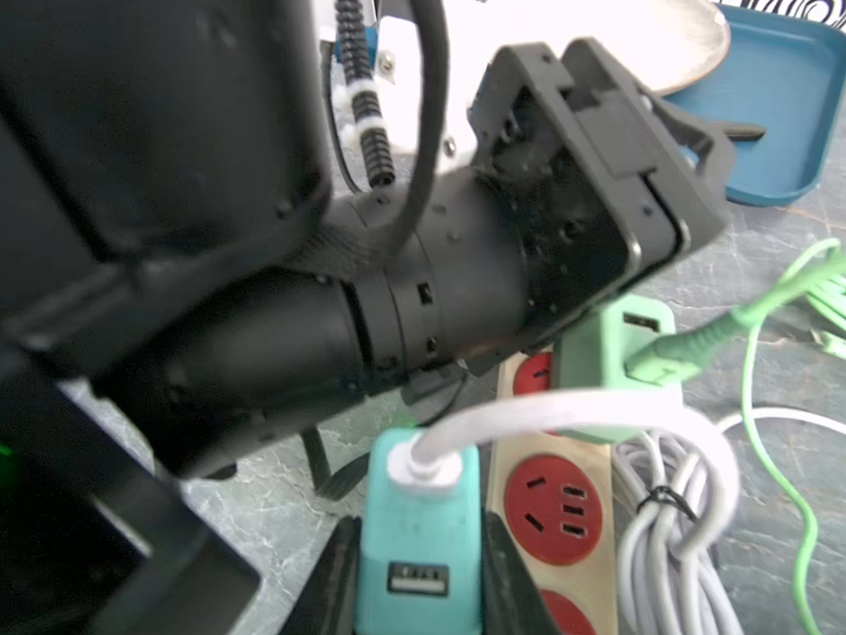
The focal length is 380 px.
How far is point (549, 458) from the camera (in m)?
0.154
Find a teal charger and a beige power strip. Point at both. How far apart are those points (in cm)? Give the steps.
Teal charger: at (419, 565), depth ≈ 7.4 cm
Beige power strip: at (583, 581), depth ≈ 13.5 cm
Gap across the image ≈ 7.3 cm
Depth gap = 13.5 - 7.4 = 6.1 cm
Distance = √(gap across the image² + depth gap²) = √(7.3² + 6.1²) = 9.5 cm
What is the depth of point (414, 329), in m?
0.096
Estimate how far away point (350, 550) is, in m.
0.079
